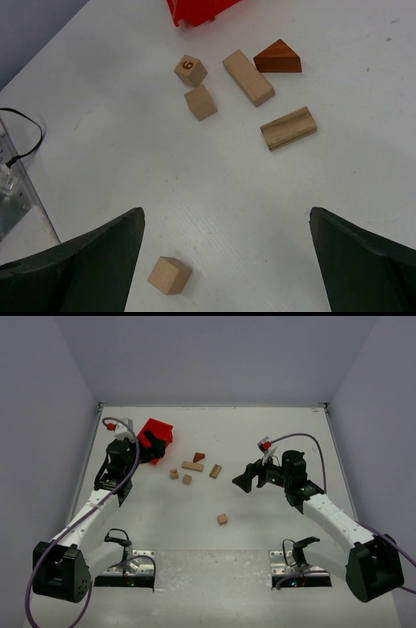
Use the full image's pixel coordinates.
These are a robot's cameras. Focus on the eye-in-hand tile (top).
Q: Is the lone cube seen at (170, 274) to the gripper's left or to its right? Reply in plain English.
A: To grasp the lone cube seen at (170, 274), the jaws have to slide left.
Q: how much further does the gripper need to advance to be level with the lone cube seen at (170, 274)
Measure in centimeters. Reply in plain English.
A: Looking down the gripper's axis, the fingertips are behind the lone cube seen at (170, 274) by 2.1 centimeters.
